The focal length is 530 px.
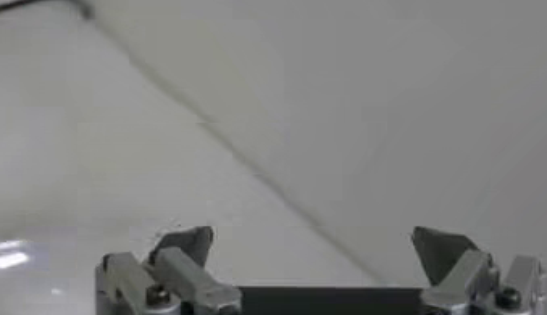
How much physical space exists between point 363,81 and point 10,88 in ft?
0.987

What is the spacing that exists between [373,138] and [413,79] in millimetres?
69

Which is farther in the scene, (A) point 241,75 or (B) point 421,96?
(A) point 241,75

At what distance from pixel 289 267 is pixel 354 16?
0.749 feet

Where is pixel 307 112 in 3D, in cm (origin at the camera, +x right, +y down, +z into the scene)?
(3.4, -4.5, 52.3)

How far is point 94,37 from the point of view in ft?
1.730

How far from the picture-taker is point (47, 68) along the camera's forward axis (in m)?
0.470

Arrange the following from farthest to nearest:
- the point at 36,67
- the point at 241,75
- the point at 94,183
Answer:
the point at 241,75, the point at 36,67, the point at 94,183

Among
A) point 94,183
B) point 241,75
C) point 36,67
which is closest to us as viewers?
point 94,183

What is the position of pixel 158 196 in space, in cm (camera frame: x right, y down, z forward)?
(-9.5, 3.1, 44.7)

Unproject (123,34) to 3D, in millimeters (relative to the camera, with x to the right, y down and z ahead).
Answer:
(-159, -130, 556)

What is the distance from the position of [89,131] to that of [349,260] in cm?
26.7

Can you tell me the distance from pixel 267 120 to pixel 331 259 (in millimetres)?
155

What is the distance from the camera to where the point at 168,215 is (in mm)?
439

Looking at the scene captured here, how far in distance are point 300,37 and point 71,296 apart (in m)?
0.299

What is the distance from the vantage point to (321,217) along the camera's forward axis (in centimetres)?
53.7

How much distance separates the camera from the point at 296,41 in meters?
0.506

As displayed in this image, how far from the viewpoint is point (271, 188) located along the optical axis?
525 mm

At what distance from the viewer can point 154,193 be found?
1.460 feet

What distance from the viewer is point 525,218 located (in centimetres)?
42.4

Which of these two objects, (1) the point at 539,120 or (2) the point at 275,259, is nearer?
(1) the point at 539,120

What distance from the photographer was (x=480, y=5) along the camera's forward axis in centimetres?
39.6

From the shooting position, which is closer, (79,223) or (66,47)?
(79,223)
